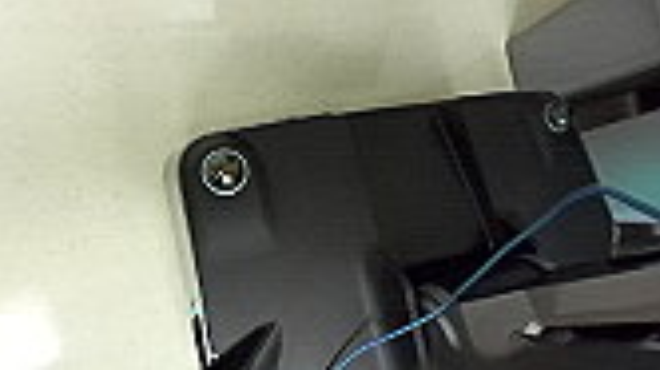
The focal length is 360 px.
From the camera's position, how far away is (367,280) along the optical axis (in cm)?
43.9

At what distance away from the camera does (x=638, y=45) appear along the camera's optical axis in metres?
0.701

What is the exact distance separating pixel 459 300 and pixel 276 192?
238 mm

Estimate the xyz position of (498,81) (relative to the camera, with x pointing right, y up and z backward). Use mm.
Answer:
(449, 275, -959)

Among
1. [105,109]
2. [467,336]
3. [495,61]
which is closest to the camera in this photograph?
[467,336]

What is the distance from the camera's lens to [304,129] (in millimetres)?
469

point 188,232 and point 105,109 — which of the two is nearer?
point 188,232

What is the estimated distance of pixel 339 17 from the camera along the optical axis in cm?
82.8

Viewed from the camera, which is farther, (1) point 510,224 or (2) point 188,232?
(1) point 510,224

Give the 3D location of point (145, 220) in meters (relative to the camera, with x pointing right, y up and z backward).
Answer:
(-0.335, -0.065, -0.654)

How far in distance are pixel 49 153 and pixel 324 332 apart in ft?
1.872

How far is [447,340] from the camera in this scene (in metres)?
0.372

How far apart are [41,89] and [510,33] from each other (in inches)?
42.93

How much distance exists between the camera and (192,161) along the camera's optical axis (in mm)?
417

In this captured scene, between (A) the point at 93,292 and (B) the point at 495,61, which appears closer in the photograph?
(A) the point at 93,292

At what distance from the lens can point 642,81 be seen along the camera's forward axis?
78.2cm

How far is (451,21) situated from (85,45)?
82.2 centimetres

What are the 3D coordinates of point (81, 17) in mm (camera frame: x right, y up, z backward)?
(-458, 309, -665)

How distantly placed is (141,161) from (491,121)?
23.96 inches

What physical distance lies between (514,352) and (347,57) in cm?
69.2

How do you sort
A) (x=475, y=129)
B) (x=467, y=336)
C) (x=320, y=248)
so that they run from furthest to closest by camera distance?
(x=475, y=129)
(x=320, y=248)
(x=467, y=336)

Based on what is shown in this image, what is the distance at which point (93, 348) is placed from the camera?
23.92 inches

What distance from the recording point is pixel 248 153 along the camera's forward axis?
0.438 metres
